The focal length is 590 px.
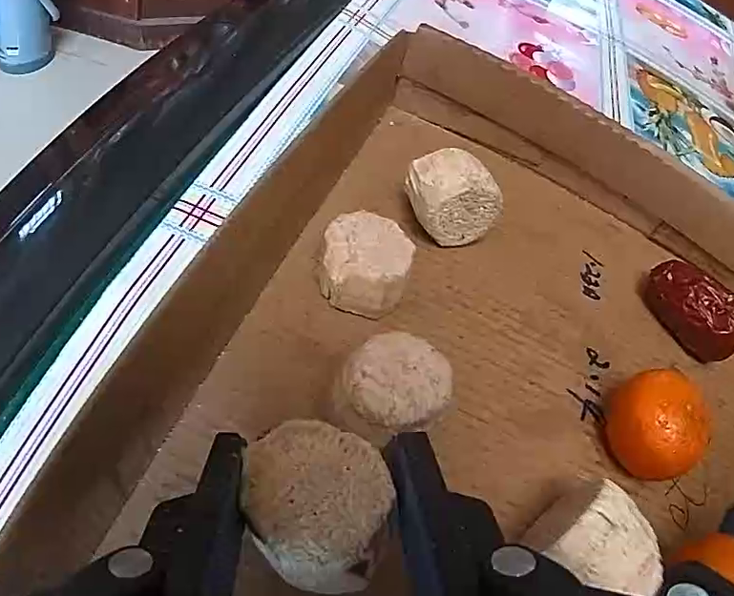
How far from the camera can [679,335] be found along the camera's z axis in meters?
0.196

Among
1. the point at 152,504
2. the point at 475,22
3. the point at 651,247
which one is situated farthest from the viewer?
the point at 475,22

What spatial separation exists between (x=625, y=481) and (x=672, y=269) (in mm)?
82

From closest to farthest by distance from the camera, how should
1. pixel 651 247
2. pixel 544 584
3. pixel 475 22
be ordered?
pixel 544 584 < pixel 651 247 < pixel 475 22

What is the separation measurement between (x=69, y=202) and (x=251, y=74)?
0.094 metres

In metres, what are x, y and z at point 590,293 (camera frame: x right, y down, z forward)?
(0.080, -0.002, 0.200)

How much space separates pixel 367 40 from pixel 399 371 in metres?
0.191

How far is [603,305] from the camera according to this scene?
0.650ft

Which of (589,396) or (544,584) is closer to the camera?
(544,584)

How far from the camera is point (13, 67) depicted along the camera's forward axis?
121.2 centimetres

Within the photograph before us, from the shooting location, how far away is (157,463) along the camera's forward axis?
0.128 m

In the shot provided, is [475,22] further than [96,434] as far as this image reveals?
Yes

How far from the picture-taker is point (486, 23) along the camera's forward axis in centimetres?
31.5

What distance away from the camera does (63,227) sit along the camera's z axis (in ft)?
0.533

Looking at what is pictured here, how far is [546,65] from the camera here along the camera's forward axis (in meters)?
0.303

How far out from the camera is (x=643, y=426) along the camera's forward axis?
14.7 cm

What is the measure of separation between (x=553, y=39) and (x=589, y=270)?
0.196 meters

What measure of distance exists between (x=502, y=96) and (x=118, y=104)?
15.1cm

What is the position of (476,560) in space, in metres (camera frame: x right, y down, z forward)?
(0.017, 0.039, 0.081)

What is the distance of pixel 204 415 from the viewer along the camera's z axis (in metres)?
0.139

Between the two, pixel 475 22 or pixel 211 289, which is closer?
pixel 211 289

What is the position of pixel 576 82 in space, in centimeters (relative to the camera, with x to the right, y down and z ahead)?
(12.0, -12.0, 30.0)

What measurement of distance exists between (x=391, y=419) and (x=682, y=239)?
0.569 ft
